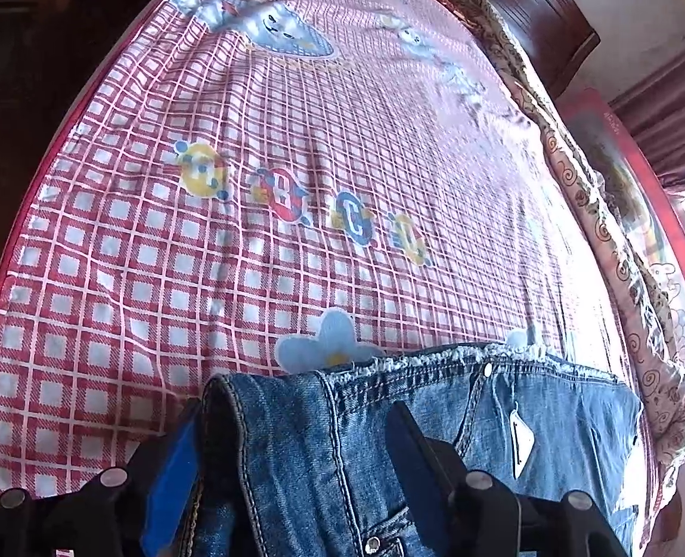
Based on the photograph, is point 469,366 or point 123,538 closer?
point 123,538

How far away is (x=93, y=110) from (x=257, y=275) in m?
0.112

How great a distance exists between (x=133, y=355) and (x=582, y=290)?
0.626m

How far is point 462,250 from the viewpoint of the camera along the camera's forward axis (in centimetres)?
27.6

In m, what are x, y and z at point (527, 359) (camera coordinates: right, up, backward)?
(0.133, -0.053, -0.234)

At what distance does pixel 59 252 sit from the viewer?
98mm

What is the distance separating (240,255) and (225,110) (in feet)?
0.310

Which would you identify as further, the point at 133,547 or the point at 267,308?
the point at 267,308

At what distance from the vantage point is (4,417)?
65 mm

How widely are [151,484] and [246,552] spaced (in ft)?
0.154

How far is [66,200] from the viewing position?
0.106 metres

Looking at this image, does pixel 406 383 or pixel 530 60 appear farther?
pixel 530 60

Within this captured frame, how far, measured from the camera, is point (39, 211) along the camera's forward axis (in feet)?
0.318

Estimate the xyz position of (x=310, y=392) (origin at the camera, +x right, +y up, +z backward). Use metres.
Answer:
(-0.010, -0.037, -0.116)

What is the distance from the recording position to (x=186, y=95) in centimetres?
17.3

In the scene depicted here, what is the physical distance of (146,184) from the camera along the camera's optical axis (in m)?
0.132

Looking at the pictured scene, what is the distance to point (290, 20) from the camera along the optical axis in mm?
308

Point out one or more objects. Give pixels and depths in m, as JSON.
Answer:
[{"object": "denim", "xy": [331, 504], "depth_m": 0.106}, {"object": "waistband", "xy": [231, 414], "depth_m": 0.097}, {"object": "pink checked sheet", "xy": [189, 252], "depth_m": 0.133}]
